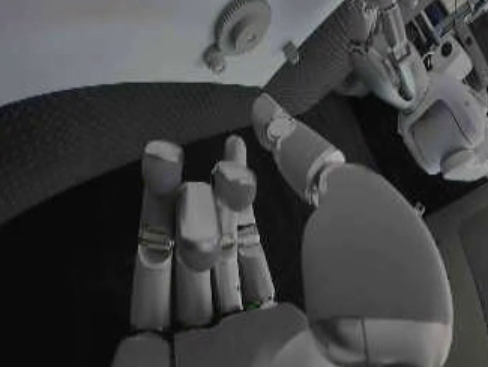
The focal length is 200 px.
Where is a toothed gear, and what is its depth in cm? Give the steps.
Location: (244, 23)
Opposite edges: (219, 48), (267, 0)
Apparent size = √((267 - 219)² + (48 - 0)²) = 68 px
True size ≈ 5.7 cm
Distance from the camera = focal length × true size / apparent size = 200 × 5.7 / 68 = 16.8 cm
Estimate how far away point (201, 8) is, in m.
0.133
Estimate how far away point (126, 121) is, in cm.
17.6
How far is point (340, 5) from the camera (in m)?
0.247
